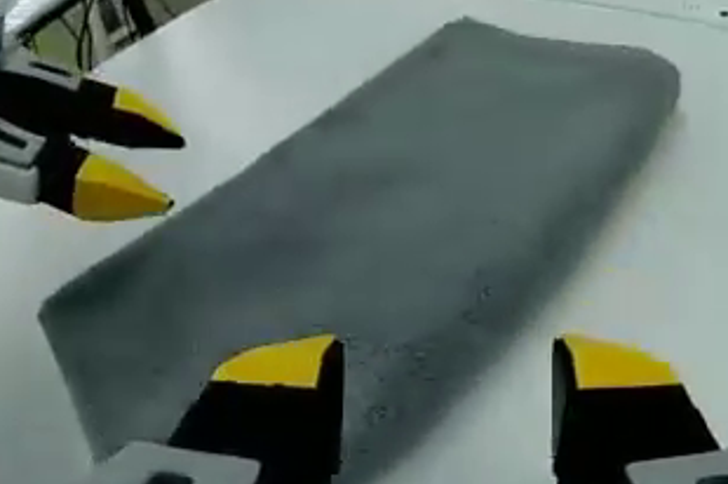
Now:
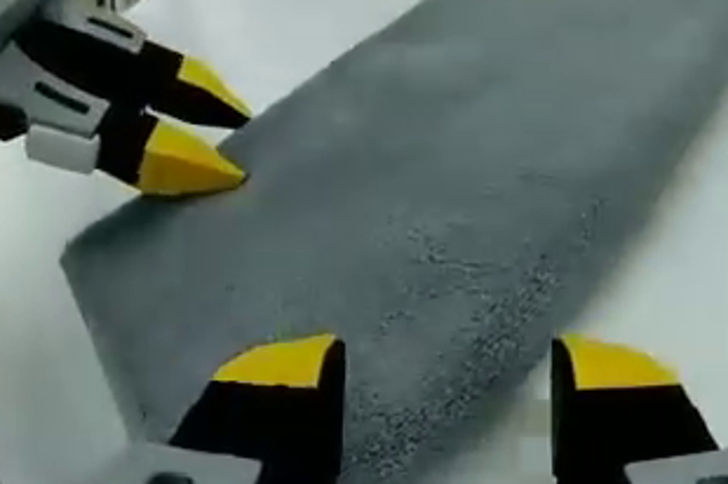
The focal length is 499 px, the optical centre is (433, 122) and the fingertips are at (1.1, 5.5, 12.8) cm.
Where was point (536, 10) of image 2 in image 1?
[468, 97]
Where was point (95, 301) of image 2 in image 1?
[70, 351]
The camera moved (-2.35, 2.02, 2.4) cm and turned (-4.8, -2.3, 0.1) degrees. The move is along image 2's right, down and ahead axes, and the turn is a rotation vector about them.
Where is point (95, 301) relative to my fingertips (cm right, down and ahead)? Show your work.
In image 1: (70, 351)
Lens distortion: too large to triangulate
Depth: about 16.5 cm
Right of the camera: about -14.3 cm
Down from the camera: about 7.6 cm
Offset = (right, down, depth) - fingertips = (-14.3, 7.6, 16.5) - (1.1, 5.5, 12.8) = (-15.4, 2.1, 3.7) cm
Would closing now pinch that exact spot? no
